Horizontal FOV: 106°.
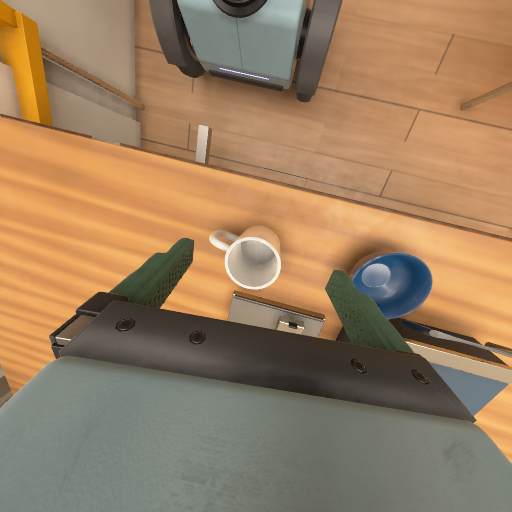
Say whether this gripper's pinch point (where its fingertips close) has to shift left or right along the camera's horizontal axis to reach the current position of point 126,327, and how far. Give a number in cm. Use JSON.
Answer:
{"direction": "left", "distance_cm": 4.2}

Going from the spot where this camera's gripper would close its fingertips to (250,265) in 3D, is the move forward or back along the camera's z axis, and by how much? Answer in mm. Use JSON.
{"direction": "forward", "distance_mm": 173}

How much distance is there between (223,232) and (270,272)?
0.320 ft

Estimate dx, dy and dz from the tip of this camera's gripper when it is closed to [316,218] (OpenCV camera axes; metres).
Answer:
(0.091, -0.068, 0.152)

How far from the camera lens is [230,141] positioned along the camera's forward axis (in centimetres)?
94.2

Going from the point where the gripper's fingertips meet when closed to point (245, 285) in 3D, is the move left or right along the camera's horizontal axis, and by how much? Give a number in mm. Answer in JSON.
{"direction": "left", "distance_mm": 20}

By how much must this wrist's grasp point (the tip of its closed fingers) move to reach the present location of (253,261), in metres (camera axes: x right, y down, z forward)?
(-0.010, 0.002, 0.186)

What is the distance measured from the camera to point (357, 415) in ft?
0.150

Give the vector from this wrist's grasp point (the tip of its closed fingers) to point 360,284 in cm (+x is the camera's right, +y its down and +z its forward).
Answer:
(17.2, 4.1, 17.0)

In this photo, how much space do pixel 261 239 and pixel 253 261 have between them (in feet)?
0.342

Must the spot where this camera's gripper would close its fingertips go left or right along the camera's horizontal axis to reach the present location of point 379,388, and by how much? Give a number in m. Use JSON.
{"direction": "right", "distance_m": 0.030}

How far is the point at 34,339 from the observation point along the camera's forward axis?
510 millimetres

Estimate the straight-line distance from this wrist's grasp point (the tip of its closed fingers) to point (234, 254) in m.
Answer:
0.145

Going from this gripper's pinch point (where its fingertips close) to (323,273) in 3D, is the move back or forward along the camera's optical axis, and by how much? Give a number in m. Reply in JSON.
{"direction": "forward", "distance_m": 0.183}

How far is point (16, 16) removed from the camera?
1.530 feet

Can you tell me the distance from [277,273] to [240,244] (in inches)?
4.02

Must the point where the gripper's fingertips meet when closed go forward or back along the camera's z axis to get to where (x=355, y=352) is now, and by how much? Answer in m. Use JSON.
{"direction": "back", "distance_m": 0.089}

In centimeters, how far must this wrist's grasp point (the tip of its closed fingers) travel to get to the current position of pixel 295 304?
24.0

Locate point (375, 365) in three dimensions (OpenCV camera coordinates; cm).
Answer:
(3.8, 3.5, 6.1)

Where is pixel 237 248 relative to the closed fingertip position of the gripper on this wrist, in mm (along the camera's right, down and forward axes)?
(-36, -20, 155)
